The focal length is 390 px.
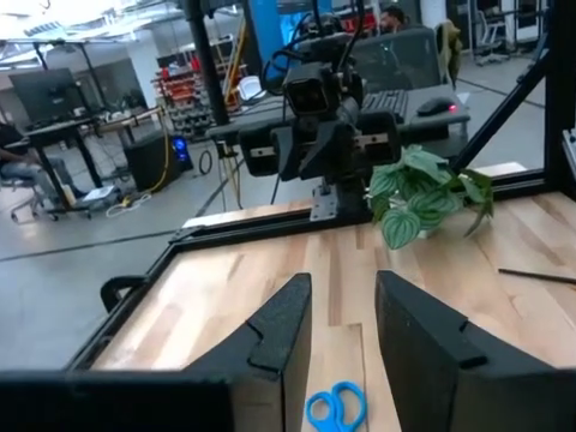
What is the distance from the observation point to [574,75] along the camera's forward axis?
579 millimetres

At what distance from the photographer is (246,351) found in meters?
0.06

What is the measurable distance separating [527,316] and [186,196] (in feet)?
13.12

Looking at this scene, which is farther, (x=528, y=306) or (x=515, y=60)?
(x=515, y=60)

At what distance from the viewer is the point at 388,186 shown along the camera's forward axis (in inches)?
23.16

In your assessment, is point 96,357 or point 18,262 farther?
point 18,262

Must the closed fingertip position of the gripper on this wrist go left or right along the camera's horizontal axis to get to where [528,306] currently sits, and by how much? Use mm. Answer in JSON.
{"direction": "right", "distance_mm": 259}

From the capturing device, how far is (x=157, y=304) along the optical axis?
0.64 meters

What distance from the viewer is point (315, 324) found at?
49.1 centimetres

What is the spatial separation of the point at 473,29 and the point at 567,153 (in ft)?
19.06

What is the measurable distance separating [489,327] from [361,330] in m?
0.14

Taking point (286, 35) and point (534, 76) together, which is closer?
point (534, 76)

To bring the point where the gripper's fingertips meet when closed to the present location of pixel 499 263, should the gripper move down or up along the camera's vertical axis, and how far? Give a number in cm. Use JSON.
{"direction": "down", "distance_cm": 4.4}

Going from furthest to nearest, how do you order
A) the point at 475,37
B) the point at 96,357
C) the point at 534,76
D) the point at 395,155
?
1. the point at 475,37
2. the point at 534,76
3. the point at 96,357
4. the point at 395,155

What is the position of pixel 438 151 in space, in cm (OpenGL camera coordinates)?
(42.3, 18.0, -106.9)

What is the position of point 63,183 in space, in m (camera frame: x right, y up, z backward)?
(-2.416, 0.354, -4.292)

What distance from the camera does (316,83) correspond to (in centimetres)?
42.0

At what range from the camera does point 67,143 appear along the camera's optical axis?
422.0cm

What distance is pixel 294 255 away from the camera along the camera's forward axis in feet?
2.21

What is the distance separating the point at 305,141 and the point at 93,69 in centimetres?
500.0

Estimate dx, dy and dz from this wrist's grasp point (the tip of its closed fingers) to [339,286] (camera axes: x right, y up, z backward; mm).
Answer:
(58, -81, -447)

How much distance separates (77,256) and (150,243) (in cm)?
66.2

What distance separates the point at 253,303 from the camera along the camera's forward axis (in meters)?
0.57

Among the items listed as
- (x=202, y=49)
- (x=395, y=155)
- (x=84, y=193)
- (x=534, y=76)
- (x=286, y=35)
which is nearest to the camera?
(x=395, y=155)

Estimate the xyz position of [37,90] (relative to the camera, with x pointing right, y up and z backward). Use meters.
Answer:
(-2.430, 1.220, -3.890)

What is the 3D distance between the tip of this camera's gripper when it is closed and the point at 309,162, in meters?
0.29

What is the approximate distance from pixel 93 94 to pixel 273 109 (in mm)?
4298
